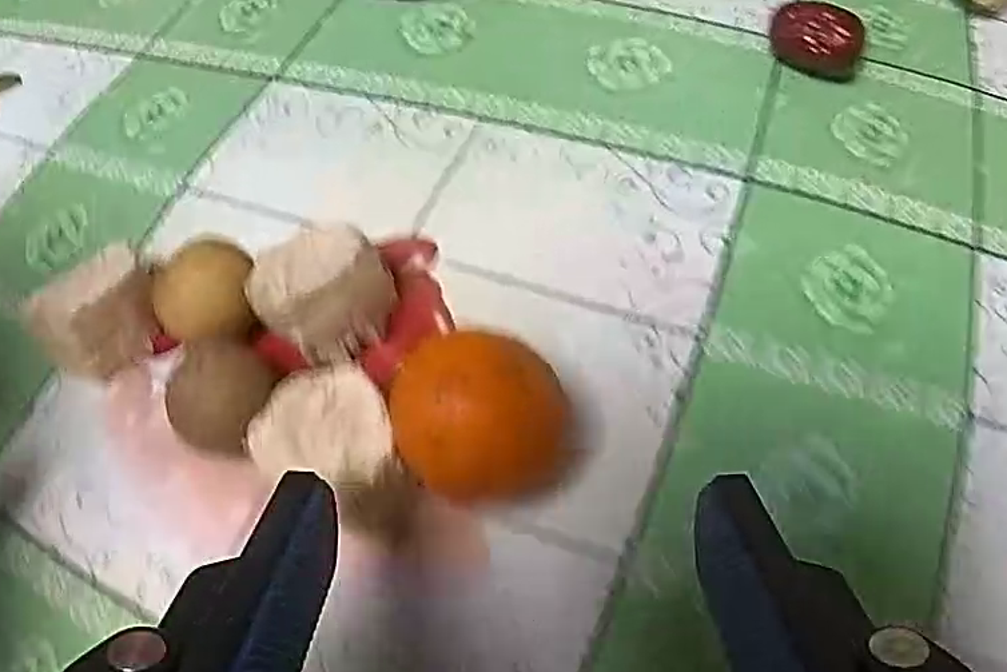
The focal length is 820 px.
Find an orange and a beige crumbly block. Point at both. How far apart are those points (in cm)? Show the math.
Orange: pixel (478, 405), depth ≈ 12.9 cm
Beige crumbly block: pixel (92, 319), depth ≈ 16.0 cm
Difference in the image plane ≈ 8.5 cm
Depth difference = 16.0 - 12.9 = 3.1 cm
Total distance = √(difference in the image plane² + depth difference²) = √(8.5² + 3.1²) = 9.0 cm
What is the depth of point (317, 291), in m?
0.154
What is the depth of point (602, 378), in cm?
16.1
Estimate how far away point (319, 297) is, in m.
0.154
